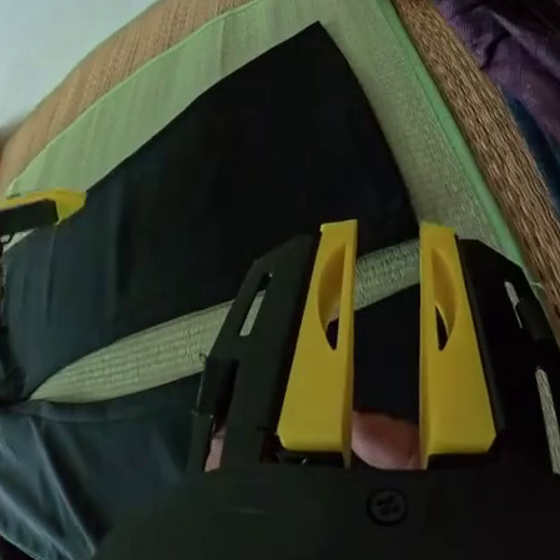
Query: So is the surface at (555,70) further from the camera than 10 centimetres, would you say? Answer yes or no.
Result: yes
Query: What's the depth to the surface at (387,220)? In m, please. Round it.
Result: 0.30 metres
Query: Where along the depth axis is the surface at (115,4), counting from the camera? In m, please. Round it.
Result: 0.79 metres
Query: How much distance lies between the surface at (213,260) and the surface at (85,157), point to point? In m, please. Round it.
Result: 0.49 metres
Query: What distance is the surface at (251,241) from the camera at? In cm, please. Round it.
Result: 37 centimetres
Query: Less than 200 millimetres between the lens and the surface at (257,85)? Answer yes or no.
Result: no
